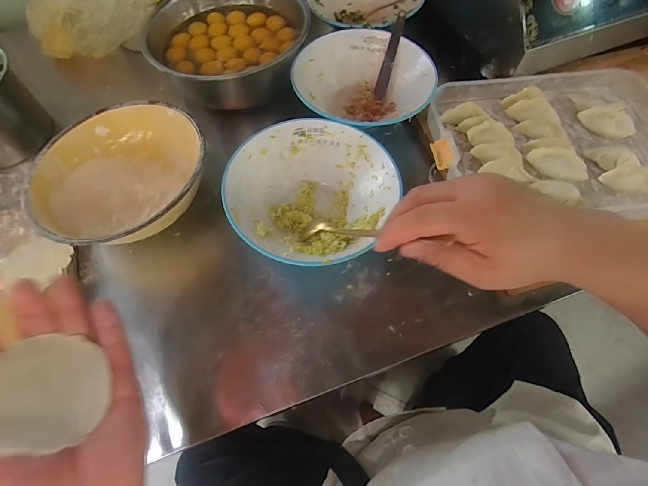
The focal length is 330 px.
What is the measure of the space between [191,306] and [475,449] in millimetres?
323

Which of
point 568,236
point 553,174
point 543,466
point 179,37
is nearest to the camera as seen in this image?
point 568,236

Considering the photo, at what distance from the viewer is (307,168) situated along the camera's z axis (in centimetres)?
43.1

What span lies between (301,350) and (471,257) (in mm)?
208

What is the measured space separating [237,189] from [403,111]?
260 millimetres

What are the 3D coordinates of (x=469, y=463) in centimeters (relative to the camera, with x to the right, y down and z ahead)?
(13.1, 19.9, 29.8)

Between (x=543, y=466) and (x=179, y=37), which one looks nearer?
(x=543, y=466)

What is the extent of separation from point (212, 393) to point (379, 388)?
0.897m

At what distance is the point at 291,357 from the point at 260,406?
0.056m

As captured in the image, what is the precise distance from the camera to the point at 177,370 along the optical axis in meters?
0.343

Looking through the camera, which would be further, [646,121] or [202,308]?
[646,121]

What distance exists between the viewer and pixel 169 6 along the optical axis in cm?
48.3

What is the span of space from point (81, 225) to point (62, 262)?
0.048 metres

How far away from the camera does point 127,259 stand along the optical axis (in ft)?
1.331

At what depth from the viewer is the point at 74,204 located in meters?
0.407

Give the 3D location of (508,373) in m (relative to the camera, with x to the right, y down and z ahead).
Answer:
(0.365, 0.259, 0.655)

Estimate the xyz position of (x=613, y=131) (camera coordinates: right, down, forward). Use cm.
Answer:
(39.4, -15.2, 45.1)

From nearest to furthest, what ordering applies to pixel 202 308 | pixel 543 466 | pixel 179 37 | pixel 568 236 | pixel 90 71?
pixel 568 236 < pixel 543 466 < pixel 202 308 < pixel 179 37 < pixel 90 71

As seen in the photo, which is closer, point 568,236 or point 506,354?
point 568,236

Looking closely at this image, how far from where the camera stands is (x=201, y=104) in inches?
19.67

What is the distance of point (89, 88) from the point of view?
25.33 inches

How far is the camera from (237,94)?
0.503m

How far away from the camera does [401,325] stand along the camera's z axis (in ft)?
1.206
